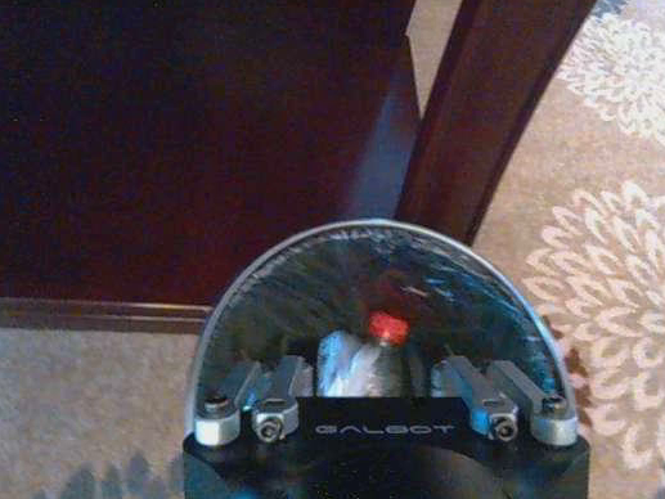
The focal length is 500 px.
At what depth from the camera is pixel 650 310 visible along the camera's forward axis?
0.670m

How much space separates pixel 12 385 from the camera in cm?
50.3

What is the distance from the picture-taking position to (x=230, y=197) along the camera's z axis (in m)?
0.564

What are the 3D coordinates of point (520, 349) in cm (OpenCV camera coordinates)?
(12.5, 6.6, 33.4)

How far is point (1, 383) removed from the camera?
50.3cm

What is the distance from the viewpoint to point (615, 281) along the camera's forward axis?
685 mm

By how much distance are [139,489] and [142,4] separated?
0.578 m

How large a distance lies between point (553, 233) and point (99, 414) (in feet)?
2.007

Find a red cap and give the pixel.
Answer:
(387, 328)

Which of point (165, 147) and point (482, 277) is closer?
point (482, 277)

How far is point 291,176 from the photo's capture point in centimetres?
59.1

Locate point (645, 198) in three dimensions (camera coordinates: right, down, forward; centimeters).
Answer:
(49.1, -8.0, 77.4)

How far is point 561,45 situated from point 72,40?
58.6 centimetres

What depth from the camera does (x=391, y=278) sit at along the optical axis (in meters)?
0.373

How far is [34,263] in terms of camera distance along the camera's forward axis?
0.491 m

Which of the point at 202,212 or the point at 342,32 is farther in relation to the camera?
the point at 342,32

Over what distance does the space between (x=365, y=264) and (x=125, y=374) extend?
31.2 cm

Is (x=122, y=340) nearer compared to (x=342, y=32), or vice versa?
(x=122, y=340)
